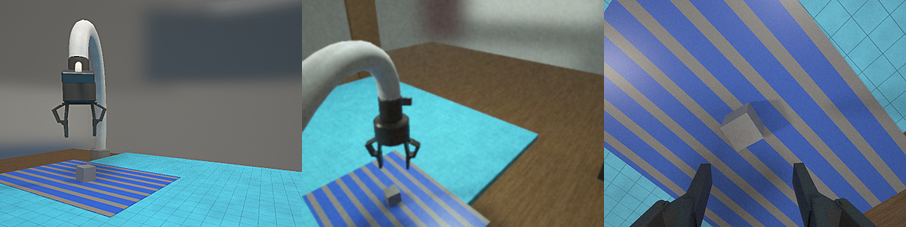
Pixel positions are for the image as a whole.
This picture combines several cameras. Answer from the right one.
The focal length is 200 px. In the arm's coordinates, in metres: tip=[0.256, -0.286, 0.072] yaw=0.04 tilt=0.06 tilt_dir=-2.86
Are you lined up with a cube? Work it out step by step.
Cube: at (743, 127)
Where the gripper would land: (756, 128)
Error right in the picture: about -0.015 m
Error up in the picture: about 0.001 m
Picture right, in the arm's axes = (cos(yaw), sin(yaw)) = (cos(0.04), sin(0.04)) = (0.999, 0.040)
Picture up, in the arm's axes = (-sin(yaw), cos(yaw)) = (-0.040, 0.999)
Move = error right * picture right + error up * picture up = -0.015 * (0.999, 0.040) + 0.001 * (-0.040, 0.999) = (-0.015, 0.000) m
Goal = tip + move = (0.256, -0.286) + (-0.015, 0.000) = (0.241, -0.286) m
Distance to move = sqrt((-0.015)^2 + 0.000^2) = 0.015 m
Lined up (within 0.02 m)? 0.015 < 0.02, so yes
